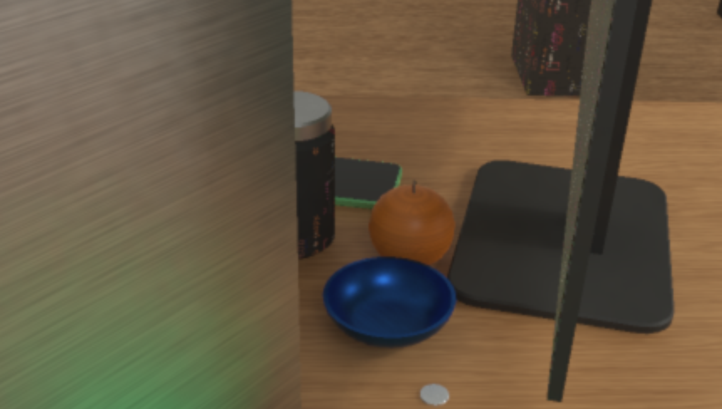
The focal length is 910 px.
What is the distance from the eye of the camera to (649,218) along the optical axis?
2.497ft

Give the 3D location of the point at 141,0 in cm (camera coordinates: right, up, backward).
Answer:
(-8.1, 7.5, -34.3)

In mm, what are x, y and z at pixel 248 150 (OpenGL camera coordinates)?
(-51, 25, -418)

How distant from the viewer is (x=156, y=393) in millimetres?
428

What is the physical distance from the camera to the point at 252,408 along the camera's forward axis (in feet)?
1.621

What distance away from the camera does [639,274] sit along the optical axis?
0.692 m

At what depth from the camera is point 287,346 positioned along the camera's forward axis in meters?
0.499

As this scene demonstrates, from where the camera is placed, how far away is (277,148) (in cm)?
43.3

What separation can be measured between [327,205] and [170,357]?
291 mm

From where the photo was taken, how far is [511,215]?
0.761 m

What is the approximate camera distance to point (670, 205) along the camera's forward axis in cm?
80.0

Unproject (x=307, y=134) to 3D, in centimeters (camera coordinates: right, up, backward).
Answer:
(-3.8, 5.0, -66.1)

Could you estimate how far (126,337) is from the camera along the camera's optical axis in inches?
15.74
